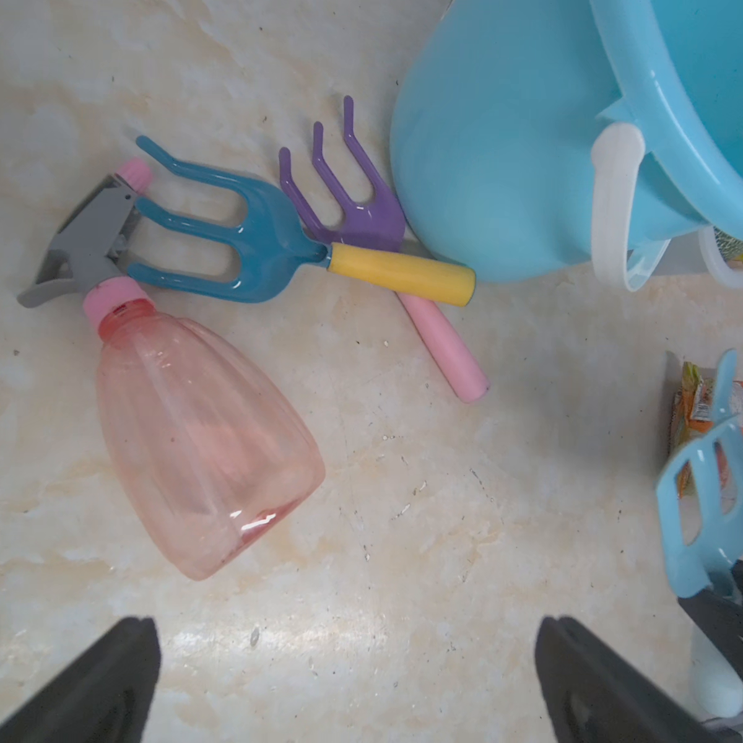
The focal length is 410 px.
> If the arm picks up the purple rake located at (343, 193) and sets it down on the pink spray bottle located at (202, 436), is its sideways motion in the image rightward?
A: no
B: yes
A
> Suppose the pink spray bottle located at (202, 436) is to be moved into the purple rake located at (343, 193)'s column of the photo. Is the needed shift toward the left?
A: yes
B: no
B
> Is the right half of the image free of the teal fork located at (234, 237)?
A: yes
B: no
A
